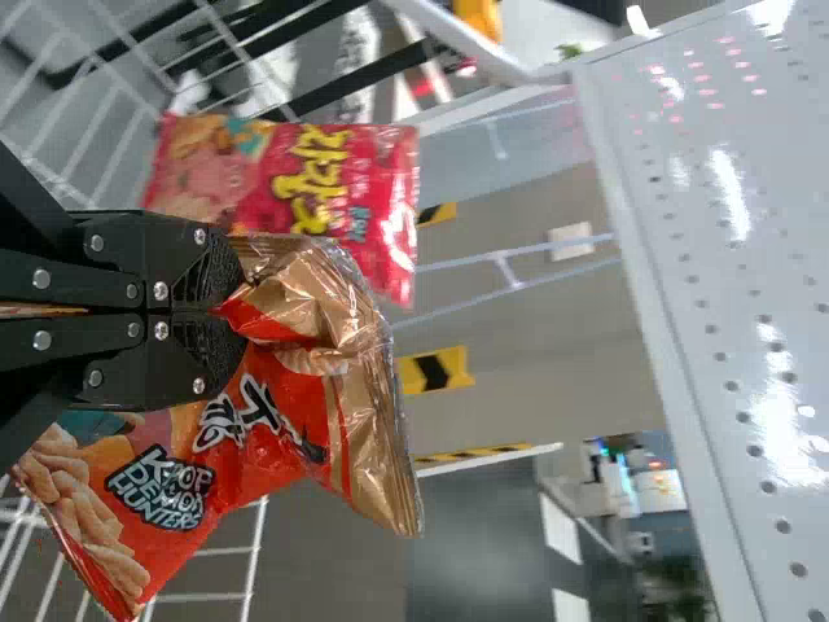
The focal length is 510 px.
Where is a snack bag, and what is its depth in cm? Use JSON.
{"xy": [341, 182], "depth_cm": 39.4}
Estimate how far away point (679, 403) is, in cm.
25.2
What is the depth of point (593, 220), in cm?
157.6
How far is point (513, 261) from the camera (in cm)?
164.4
